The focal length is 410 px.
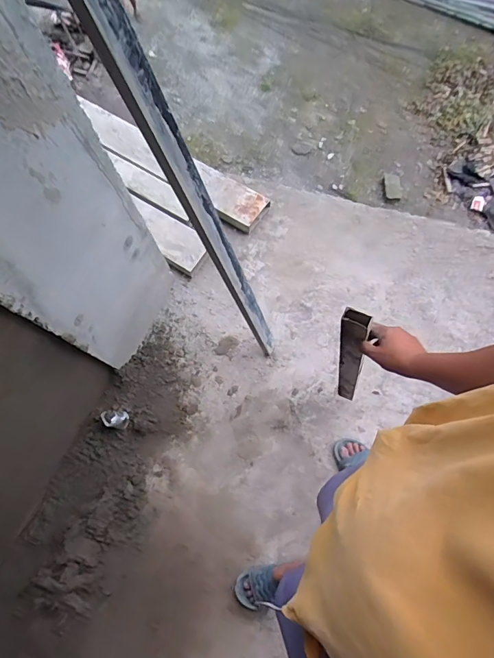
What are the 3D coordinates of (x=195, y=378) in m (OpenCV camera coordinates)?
(-0.178, 0.169, 1.424)

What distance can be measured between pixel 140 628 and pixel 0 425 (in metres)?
0.722

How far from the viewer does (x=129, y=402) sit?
1.389 m

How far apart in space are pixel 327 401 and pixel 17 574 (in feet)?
3.477

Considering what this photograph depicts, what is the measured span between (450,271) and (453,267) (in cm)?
1.6

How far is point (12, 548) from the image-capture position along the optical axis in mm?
1208

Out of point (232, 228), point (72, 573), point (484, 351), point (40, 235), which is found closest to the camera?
point (484, 351)

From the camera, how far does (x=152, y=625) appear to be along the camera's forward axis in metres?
1.212

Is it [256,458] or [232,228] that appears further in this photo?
[232,228]

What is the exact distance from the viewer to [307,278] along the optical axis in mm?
1509

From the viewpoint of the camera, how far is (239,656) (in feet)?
3.873

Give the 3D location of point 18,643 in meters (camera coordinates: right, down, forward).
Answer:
(-0.630, 0.871, 1.142)

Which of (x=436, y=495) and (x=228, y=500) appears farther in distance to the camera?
(x=228, y=500)

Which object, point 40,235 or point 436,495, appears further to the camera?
point 40,235

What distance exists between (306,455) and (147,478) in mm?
514

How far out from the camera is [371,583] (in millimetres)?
339

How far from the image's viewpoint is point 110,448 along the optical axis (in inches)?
53.14

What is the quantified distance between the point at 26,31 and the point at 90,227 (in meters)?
0.429

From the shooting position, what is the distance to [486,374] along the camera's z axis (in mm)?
543

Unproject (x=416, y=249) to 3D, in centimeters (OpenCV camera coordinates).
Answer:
(61.0, -28.5, 148.6)

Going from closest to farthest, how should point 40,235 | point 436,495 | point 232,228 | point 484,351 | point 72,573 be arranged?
point 436,495 < point 484,351 < point 40,235 < point 72,573 < point 232,228

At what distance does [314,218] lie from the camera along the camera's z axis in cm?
157.2

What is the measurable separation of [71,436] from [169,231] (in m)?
0.803
